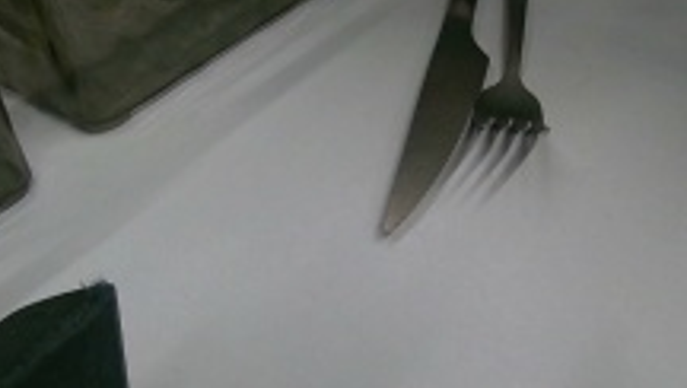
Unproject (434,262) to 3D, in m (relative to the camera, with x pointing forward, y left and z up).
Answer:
(0.192, -0.026, -0.019)

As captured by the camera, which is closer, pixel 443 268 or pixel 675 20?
pixel 443 268

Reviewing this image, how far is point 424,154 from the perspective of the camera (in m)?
0.221

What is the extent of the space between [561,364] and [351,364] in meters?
0.053

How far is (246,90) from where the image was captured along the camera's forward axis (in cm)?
25.0

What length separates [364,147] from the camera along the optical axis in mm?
229

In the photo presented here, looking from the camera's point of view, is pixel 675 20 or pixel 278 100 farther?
pixel 675 20

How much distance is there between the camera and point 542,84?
0.845 feet

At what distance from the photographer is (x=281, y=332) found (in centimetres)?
17.5

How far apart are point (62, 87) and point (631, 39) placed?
215mm

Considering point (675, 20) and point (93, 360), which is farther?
point (675, 20)

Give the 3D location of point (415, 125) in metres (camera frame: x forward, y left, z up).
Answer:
(0.232, -0.024, 0.022)

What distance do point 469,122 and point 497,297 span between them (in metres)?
0.073

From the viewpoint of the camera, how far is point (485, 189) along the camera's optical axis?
21.5 centimetres

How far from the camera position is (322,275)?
0.189 m

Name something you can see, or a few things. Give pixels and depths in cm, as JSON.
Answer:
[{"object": "dark metal knife", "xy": [443, 81], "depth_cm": 25.1}]

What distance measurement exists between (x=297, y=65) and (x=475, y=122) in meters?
0.072

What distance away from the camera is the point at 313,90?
0.251 meters
